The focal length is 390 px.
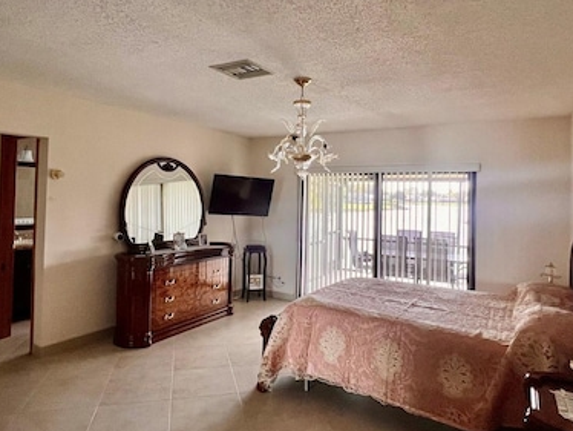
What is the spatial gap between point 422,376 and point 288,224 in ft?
11.6

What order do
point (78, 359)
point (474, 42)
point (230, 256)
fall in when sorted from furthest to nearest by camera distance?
1. point (230, 256)
2. point (78, 359)
3. point (474, 42)

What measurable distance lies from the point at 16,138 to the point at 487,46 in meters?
4.33

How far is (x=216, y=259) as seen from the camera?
16.4 feet

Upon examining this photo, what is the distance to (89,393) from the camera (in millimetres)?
3115

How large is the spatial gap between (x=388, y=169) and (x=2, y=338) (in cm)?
476

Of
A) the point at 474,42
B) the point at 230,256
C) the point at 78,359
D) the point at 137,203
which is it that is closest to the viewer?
the point at 474,42

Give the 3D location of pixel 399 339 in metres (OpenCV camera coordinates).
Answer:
(0.77, 0.82, 2.76)

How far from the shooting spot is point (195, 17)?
194cm

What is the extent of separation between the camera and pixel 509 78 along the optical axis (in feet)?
9.38

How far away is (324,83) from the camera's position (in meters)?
3.07

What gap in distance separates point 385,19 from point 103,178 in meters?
3.31

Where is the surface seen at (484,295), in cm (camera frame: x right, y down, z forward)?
(181, 70, 367)

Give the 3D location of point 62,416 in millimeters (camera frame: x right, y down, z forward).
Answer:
(-1534, 1348, 2795)

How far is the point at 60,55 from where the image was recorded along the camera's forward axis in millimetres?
2554

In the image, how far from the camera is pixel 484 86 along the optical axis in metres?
3.07

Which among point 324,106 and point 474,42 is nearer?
point 474,42

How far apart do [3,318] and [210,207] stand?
252 cm

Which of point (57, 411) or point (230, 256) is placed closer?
point (57, 411)

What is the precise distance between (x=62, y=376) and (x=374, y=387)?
8.34ft

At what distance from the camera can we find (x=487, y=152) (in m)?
4.51

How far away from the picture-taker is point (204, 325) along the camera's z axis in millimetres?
4797

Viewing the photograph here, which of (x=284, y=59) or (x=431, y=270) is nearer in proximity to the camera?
(x=284, y=59)
